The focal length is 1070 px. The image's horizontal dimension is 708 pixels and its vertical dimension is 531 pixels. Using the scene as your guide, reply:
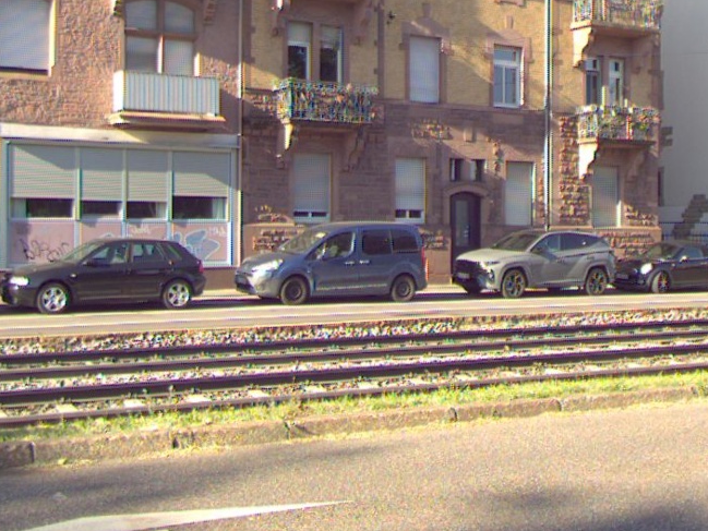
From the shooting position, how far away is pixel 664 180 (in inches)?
1668

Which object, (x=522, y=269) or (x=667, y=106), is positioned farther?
(x=667, y=106)

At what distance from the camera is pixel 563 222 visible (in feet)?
90.9

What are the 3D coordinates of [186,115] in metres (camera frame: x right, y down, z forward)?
(-4.11, -3.56, 26.32)

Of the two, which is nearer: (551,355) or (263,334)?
(551,355)

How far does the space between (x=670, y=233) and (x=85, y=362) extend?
3384 cm

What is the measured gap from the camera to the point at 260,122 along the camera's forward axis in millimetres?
28015

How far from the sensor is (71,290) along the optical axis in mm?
21356

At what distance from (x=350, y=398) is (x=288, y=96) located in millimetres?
20123

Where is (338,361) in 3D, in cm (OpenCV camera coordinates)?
(-16, 101, 1183)

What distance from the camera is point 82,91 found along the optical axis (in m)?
25.9

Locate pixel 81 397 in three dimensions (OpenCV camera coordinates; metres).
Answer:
(-2.56, 1.19, 10.22)

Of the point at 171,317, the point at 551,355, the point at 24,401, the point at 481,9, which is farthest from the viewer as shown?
the point at 481,9

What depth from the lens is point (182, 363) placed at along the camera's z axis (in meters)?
12.5

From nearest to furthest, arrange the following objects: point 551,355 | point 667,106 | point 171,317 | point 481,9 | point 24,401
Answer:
point 24,401 → point 551,355 → point 171,317 → point 481,9 → point 667,106

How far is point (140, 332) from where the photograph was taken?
1487 cm

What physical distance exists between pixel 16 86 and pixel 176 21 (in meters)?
4.37

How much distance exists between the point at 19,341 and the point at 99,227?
41.4 ft

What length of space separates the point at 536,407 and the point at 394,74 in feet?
74.7

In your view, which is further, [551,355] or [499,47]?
[499,47]

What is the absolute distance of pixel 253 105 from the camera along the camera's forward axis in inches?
1099

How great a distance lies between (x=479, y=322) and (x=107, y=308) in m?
7.30

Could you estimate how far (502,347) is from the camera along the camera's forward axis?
541 inches
